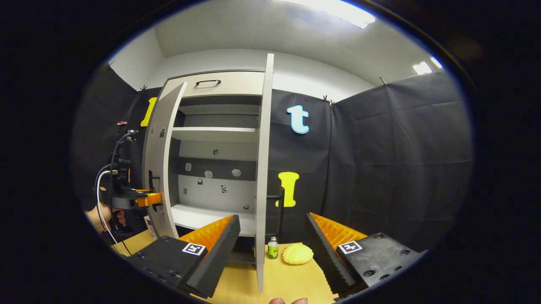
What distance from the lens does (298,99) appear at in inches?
31.70

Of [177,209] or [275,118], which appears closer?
[177,209]

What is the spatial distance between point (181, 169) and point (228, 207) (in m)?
0.36

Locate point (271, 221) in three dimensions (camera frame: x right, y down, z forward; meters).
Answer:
(0.005, 0.476, 0.815)

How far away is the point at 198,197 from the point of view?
614mm

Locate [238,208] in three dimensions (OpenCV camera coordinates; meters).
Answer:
(-0.182, 0.291, 0.653)

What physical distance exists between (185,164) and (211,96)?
443 mm

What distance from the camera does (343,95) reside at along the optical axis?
33.78 inches

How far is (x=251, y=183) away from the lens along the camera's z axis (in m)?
0.66

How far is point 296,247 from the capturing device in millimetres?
588

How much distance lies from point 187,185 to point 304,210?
809mm

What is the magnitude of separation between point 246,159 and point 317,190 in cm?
56.8

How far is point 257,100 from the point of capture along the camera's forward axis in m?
0.46

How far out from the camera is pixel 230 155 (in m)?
0.64

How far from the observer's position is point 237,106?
0.52 m

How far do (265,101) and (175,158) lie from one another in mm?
638

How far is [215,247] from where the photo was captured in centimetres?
6.8

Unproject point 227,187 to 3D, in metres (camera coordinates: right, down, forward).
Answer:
(-0.229, 0.154, 0.642)

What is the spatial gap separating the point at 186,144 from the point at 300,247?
0.96 meters

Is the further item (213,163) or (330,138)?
(330,138)
